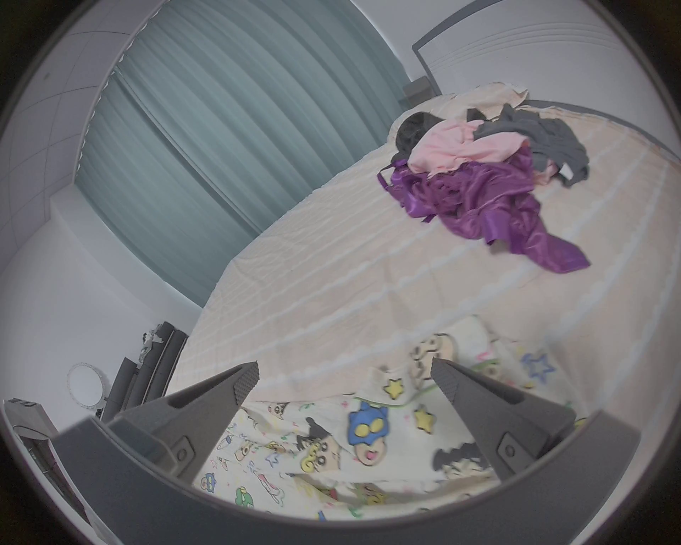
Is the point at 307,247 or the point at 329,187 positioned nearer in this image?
the point at 307,247

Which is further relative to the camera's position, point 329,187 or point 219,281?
point 219,281

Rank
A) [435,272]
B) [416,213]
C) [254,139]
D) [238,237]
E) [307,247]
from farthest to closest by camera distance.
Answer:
[238,237], [254,139], [307,247], [416,213], [435,272]

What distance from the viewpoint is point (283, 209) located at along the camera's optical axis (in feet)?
4.812

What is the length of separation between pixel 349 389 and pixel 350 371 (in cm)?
2.2

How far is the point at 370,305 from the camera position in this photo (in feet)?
0.855

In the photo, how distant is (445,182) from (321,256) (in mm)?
311

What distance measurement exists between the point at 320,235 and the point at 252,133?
1.193m

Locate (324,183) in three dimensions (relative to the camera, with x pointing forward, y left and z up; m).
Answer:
(1.352, 0.122, 0.704)

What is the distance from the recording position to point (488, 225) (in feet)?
0.550

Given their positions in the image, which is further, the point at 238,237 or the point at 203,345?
the point at 238,237

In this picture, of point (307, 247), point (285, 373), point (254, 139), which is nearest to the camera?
point (285, 373)

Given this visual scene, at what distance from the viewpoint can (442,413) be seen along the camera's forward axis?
11.5 centimetres

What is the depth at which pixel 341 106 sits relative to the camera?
1.011 metres

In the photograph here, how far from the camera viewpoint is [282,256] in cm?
63.7

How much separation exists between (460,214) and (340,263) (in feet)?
0.785

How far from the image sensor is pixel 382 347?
0.201 m

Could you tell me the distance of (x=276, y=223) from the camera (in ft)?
3.811

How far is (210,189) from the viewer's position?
1274 millimetres

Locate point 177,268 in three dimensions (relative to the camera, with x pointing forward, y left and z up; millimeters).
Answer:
(1711, 1895, 54)

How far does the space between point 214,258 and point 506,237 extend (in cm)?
215.2

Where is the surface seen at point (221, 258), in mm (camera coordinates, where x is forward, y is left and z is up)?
(1705, 1223, 155)

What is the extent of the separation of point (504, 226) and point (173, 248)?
7.976 feet
